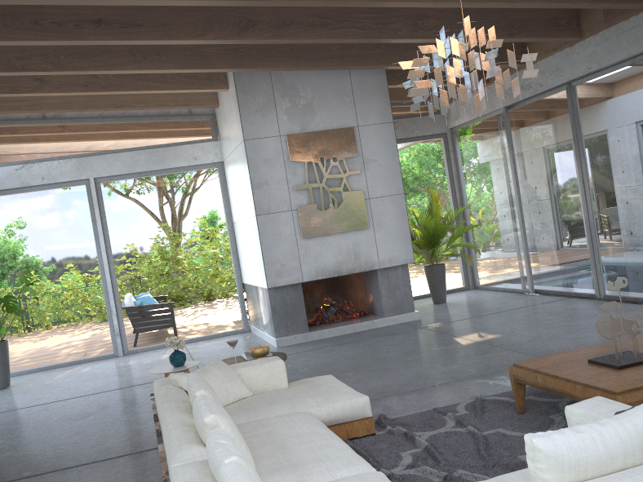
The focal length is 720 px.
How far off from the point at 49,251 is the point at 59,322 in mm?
1051

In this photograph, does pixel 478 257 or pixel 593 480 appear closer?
pixel 593 480

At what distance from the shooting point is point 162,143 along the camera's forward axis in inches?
435

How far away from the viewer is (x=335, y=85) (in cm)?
952

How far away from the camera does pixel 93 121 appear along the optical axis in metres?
10.8

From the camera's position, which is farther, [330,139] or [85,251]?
[85,251]

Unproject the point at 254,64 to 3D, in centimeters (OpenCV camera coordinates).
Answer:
(-79, -210, 864)

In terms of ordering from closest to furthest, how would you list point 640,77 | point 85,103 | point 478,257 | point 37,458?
1. point 37,458
2. point 640,77
3. point 85,103
4. point 478,257

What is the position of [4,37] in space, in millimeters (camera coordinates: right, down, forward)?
(-2982, -1918, 6834)

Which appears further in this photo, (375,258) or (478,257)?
(478,257)

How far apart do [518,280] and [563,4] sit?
4778mm

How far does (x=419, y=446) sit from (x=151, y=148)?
7724 mm

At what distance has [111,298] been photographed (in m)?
10.7

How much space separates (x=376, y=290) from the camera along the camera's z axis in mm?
9909

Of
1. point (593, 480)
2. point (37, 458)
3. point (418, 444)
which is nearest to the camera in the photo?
point (593, 480)

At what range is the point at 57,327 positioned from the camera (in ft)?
34.8

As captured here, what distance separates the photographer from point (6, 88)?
894cm

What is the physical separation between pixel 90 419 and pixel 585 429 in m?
5.40

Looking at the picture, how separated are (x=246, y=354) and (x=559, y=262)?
17.7ft

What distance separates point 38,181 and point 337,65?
4774 mm

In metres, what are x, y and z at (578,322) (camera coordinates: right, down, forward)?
(2.76, 0.88, 7.76)

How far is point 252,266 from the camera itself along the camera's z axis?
10096mm

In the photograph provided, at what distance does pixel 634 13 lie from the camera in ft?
24.8
